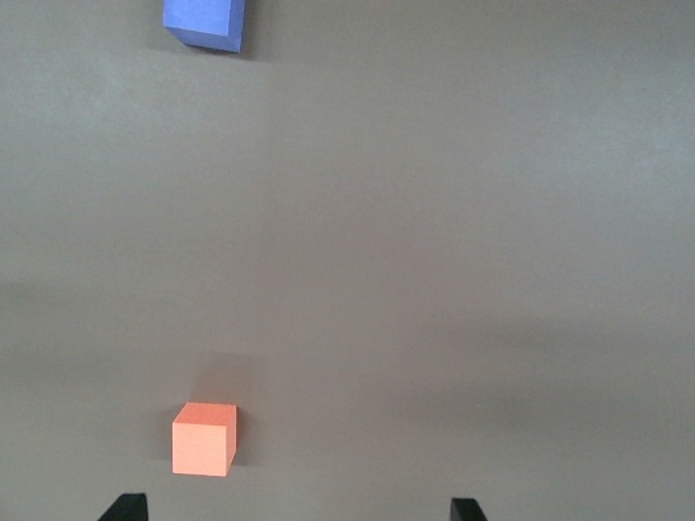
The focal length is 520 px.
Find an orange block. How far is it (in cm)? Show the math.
Pixel: (203, 439)
Opposite edges: (202, 475), (205, 403)
Size in the image = sqrt((205 - 202)^2 + (475 - 403)^2) = 72 px
True size ≈ 8.2 cm
Depth = focal length * true size / size in the image = 520 * 8.2 / 72 = 59.2 cm
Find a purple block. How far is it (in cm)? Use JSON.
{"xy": [206, 20], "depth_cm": 45.9}
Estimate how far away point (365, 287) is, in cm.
58.3
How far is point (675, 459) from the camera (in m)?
0.641
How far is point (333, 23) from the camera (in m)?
0.514
